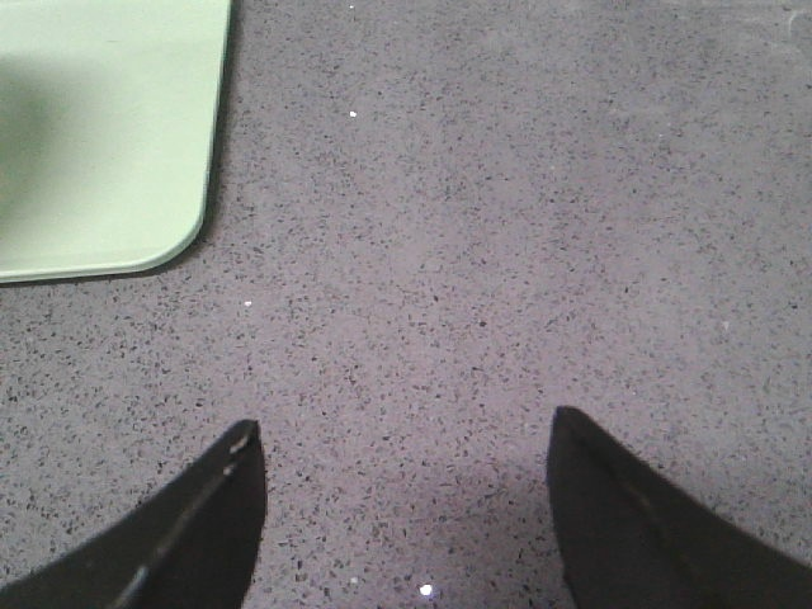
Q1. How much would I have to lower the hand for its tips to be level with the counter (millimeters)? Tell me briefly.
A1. The drop is 151 mm.

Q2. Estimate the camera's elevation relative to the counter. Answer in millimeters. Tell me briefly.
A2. The camera is at 267 mm.

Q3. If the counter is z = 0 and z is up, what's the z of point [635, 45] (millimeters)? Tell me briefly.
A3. It's 0 mm up.

